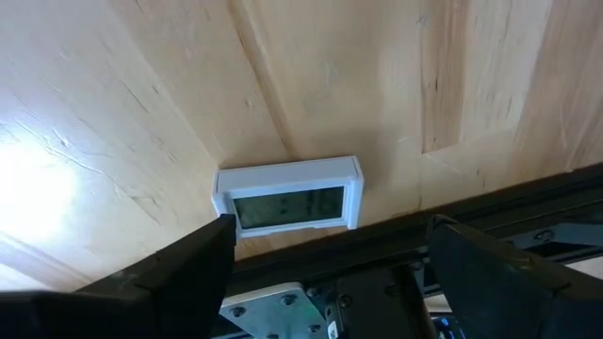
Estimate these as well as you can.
Could you estimate how far the black frame rail at 490,226 is from the camera? That's 15.8 cm.
Where does the black frame rail at 490,226 sit, left or right, with respect to the gripper? Right, judging by the image.
From the wrist camera's point of view, how high or low is the black frame rail at 490,226 relative to the gripper's aim? You need 2.5 cm down.
